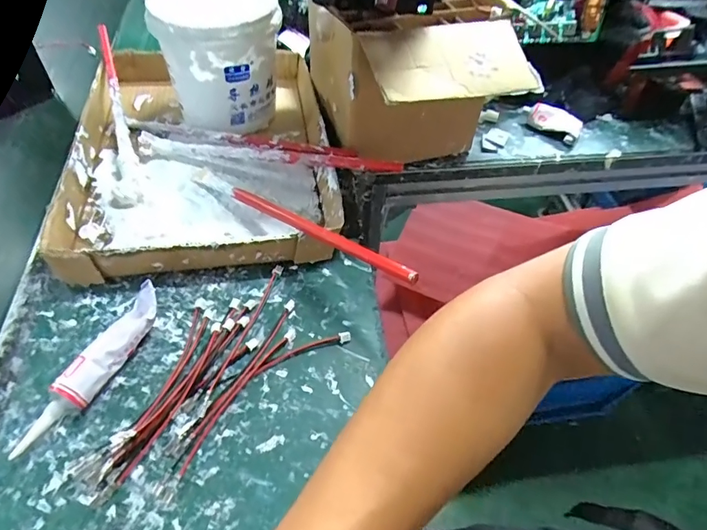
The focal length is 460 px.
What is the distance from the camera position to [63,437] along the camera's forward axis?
11.75 inches

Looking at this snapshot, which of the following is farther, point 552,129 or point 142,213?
point 552,129

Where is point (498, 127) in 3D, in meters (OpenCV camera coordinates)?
(0.166, -0.157, 0.525)

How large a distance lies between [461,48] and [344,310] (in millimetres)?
228

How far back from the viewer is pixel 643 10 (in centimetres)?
52.9

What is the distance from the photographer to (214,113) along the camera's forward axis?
48.3 cm

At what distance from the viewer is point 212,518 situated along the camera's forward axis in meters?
0.274

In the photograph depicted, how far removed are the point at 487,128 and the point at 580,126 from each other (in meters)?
0.102

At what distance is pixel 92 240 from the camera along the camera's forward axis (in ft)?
1.305

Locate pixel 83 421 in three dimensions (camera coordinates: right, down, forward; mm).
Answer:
(-180, 104, 305)

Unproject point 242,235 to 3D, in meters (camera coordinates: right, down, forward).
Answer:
(-0.099, -0.026, 0.408)

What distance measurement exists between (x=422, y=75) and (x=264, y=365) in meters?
0.248

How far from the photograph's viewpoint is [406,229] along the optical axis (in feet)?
3.270

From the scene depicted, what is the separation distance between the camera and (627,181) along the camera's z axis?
54.5 centimetres

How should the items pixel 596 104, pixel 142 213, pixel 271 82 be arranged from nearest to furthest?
pixel 142 213 < pixel 271 82 < pixel 596 104

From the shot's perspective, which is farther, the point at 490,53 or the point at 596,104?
the point at 596,104

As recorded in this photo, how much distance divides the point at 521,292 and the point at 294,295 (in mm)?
191

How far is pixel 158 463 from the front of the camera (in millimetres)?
291

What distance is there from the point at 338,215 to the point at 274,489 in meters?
0.217

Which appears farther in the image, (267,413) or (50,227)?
(50,227)

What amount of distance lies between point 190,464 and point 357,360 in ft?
0.430

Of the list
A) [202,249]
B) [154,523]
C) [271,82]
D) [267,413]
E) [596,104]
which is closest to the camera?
[154,523]

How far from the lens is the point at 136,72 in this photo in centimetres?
55.6
